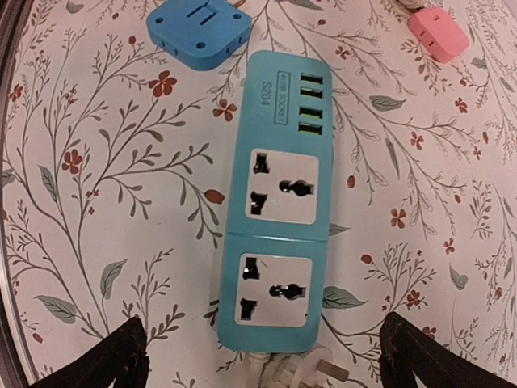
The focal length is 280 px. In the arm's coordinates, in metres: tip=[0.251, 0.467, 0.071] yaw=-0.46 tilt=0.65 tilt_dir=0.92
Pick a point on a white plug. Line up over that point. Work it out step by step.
White plug: at (314, 373)
Where the gripper would land: (255, 318)
Error right in the image ≈ 0.033 m
Error up in the image ≈ -0.039 m
Image right, in the arm's axes = (cos(yaw), sin(yaw)) = (cos(-0.46), sin(-0.46)) = (0.896, -0.444)
Image up, in the arm's axes = (-sin(yaw), cos(yaw)) = (0.444, 0.896)
Move = error right · image right + error up · image up = 0.033 · (0.896, -0.444) + (-0.039) · (0.444, 0.896) = (0.012, -0.050) m
Target = tip + move = (0.251, 0.467) + (0.012, -0.050) = (0.263, 0.417) m
Distance to move = √(0.012² + (-0.050)²) = 0.051 m
Lined up before the move (within 0.02 m)? 0.051 ≥ 0.02, so no
